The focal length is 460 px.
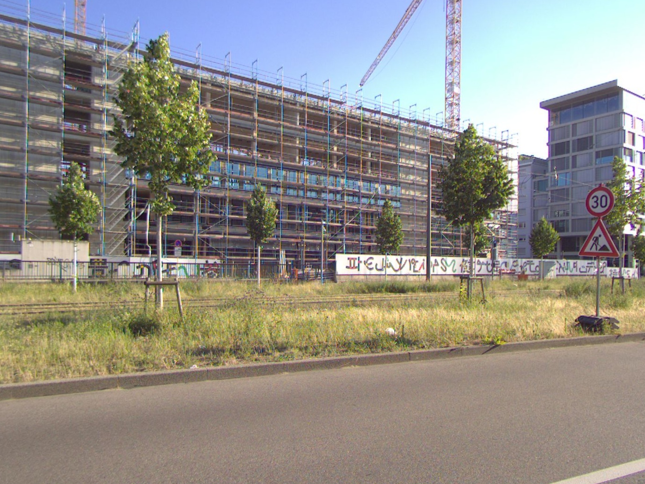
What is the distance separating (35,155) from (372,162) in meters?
42.4

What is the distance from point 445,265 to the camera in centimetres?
5724

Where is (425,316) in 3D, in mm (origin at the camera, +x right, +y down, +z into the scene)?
(2434, 1713, 11088)

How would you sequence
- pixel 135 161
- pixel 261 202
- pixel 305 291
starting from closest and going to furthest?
pixel 135 161 < pixel 305 291 < pixel 261 202

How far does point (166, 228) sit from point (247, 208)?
2036 centimetres

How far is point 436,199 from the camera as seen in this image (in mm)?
15136

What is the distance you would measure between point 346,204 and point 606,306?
146ft

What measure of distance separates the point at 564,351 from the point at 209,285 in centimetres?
1921

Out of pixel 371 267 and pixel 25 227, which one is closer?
pixel 25 227

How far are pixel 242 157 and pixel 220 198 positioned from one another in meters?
5.15

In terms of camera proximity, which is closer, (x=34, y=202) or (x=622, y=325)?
(x=622, y=325)

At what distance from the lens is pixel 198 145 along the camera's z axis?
9.39m

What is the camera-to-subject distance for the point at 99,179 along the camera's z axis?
128 feet

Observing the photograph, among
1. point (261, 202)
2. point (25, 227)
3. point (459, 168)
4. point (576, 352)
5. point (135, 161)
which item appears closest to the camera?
point (576, 352)

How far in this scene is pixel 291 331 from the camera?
829 centimetres

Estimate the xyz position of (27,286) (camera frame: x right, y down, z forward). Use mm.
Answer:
(-13396, 1949, 20419)

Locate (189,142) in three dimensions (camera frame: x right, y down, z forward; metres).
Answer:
(-2.65, -1.89, 9.14)

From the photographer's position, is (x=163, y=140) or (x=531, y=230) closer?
(x=163, y=140)

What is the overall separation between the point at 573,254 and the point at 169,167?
858cm

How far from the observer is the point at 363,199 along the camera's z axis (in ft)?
193

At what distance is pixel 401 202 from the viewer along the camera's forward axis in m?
63.0

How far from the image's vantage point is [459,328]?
8.99 meters

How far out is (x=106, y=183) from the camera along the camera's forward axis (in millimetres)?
41405
